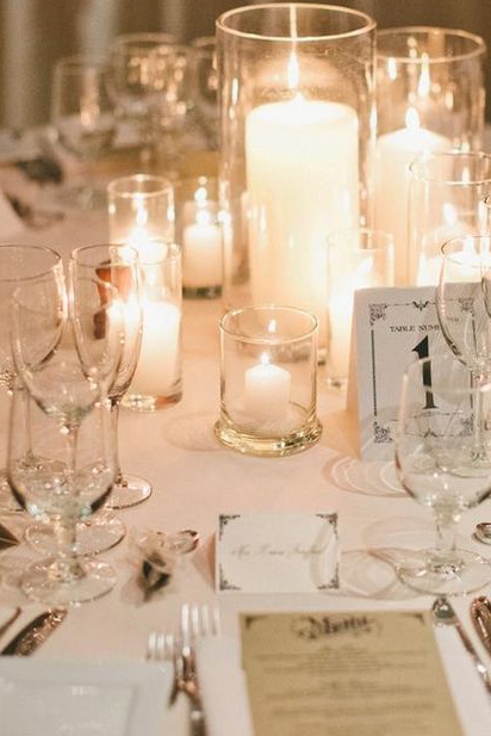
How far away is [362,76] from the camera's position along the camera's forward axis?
1.80m

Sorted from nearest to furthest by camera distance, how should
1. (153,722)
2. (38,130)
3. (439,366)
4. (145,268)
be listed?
(153,722) → (439,366) → (145,268) → (38,130)

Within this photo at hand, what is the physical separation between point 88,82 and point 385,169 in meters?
0.65

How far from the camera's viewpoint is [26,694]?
45.5 inches

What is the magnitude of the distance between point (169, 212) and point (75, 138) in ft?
1.60

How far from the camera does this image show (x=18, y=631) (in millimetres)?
1273

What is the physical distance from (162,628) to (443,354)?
0.45m

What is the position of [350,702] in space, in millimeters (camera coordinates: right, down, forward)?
(84, 264, 1144)

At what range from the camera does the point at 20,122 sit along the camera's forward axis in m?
4.05

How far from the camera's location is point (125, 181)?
200 cm

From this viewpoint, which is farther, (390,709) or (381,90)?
(381,90)

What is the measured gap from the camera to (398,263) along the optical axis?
6.45ft

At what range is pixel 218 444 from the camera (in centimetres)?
163

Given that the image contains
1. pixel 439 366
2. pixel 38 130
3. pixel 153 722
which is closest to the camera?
pixel 153 722

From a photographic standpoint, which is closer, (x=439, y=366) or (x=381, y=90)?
(x=439, y=366)

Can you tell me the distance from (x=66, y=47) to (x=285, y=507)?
2.77 m

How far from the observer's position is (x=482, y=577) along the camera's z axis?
4.44ft

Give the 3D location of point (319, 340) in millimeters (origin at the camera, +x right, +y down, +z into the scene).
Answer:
(96, -35, 1853)

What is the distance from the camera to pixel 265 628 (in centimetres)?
123

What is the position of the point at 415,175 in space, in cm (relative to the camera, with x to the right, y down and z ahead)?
(22, -24, 182)

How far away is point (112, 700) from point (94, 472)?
0.79ft

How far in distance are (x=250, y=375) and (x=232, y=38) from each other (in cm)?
46

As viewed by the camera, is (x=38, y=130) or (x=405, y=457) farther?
(x=38, y=130)
